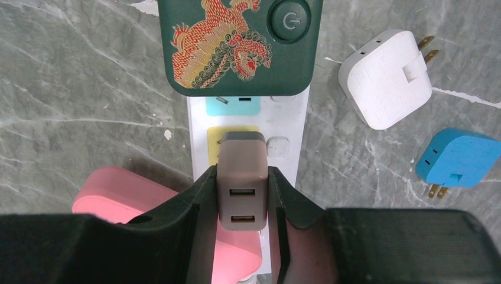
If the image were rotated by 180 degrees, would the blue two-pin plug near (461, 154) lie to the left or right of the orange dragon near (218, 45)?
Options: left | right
left
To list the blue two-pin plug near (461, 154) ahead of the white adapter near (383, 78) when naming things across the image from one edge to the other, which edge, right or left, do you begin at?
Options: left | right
right
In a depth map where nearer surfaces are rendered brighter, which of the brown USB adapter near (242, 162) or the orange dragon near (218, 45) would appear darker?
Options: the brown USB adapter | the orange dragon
the brown USB adapter
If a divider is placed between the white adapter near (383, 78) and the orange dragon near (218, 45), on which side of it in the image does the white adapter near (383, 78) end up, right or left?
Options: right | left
right
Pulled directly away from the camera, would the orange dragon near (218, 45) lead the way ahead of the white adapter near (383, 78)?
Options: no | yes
no
